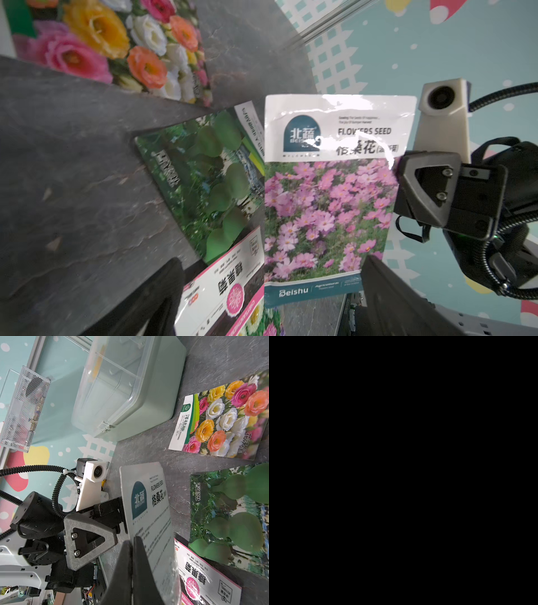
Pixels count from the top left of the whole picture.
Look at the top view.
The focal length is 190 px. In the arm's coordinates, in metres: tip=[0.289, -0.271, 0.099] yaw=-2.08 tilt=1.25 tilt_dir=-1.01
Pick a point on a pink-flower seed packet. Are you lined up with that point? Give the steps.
Pink-flower seed packet: at (323, 209)
Going straight down, the gripper lands at: (174, 272)
Gap right in the image ≈ 0.048 m
Gap up in the image ≈ 0.038 m
Image right, in the arm's axes = (cos(yaw), sin(yaw)) = (cos(-2.08), sin(-2.08)) = (-0.487, -0.873)
Image up, in the arm's axes = (-sin(yaw), cos(yaw)) = (0.873, -0.487)
Move = gap right · image right + gap up · image up = 0.048 · (-0.487, -0.873) + 0.038 · (0.873, -0.487) = (0.010, -0.060) m
New position = tip + move = (0.289, -0.271) + (0.010, -0.060) = (0.299, -0.331) m
Distance to move = √(0.010² + (-0.060)²) = 0.061 m
Lined up (within 0.02 m)? 0.061 ≥ 0.02, so no
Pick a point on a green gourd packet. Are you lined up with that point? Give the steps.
Green gourd packet: at (209, 180)
Going straight down, the gripper lands at: (174, 272)
Gap right in the image ≈ 0.016 m
Gap up in the image ≈ 0.074 m
Image right, in the arm's axes = (cos(yaw), sin(yaw)) = (cos(-2.08), sin(-2.08)) = (-0.487, -0.873)
Image up, in the arm's axes = (-sin(yaw), cos(yaw)) = (0.873, -0.487)
Move = gap right · image right + gap up · image up = 0.016 · (-0.487, -0.873) + 0.074 · (0.873, -0.487) = (0.057, -0.050) m
New position = tip + move = (0.289, -0.271) + (0.057, -0.050) = (0.346, -0.321) m
Distance to move = √(0.057² + (-0.050)²) = 0.076 m
Lined up (within 0.02 m)? 0.076 ≥ 0.02, so no
